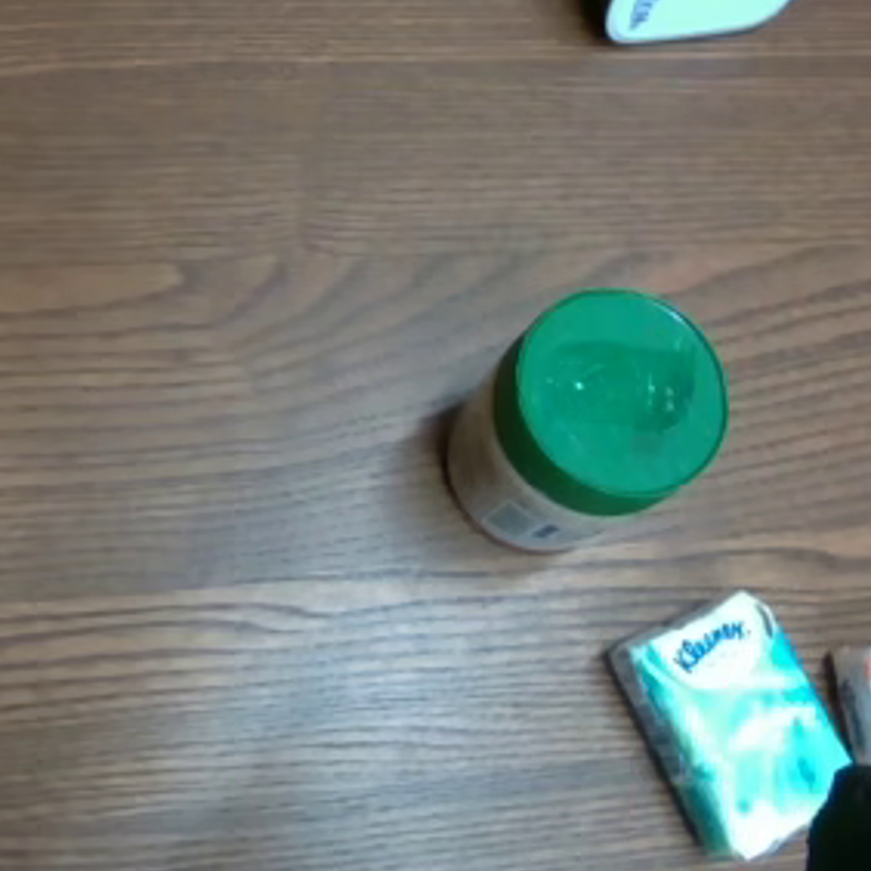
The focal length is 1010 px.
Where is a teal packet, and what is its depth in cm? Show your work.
Position in the image: (736, 721)
Edge pixels: (683, 625), (793, 832)
Apparent span = √((793 − 683)² + (832 − 625)²) = 234 px
Real span ≈ 7.3 cm
Distance from the camera = focal length × real span / apparent span = 1010 × 7.3 / 234 = 31.5 cm
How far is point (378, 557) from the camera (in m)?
0.355
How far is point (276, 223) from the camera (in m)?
0.387
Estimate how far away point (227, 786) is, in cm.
32.7
